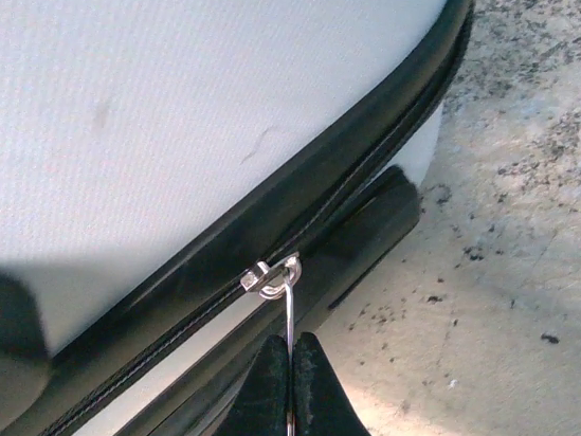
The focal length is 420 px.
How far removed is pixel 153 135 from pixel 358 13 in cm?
4.1

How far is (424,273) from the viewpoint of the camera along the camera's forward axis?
183mm

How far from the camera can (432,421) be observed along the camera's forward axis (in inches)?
6.37

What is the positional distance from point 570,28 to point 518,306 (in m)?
0.144

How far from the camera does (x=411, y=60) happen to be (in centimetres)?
8.6

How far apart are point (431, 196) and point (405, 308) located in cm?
5.4

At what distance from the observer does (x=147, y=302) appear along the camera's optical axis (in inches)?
2.93

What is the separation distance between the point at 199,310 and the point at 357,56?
0.197ft

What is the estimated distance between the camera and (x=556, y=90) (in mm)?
196

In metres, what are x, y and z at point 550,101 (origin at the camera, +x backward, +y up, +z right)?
(-0.195, 0.055, 0.123)

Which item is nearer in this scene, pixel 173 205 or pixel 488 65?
pixel 173 205

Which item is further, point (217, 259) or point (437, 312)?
point (437, 312)

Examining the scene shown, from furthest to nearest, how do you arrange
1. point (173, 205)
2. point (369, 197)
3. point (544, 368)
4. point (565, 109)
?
point (565, 109) > point (544, 368) > point (369, 197) > point (173, 205)

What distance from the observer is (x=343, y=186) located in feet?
0.311

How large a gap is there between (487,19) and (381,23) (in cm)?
18.6

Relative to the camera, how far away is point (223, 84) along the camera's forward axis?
62mm

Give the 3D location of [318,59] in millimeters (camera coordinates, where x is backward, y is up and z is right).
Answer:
(-71, 27, 5)

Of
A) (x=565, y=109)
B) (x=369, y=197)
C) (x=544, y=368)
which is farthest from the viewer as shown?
(x=565, y=109)

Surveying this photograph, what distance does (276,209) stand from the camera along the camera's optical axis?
8.4cm

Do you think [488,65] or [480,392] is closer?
[480,392]

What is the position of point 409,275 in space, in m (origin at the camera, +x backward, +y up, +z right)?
(-0.185, -0.026, 0.053)

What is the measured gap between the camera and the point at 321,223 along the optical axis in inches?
3.94

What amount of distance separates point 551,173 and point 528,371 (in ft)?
0.282
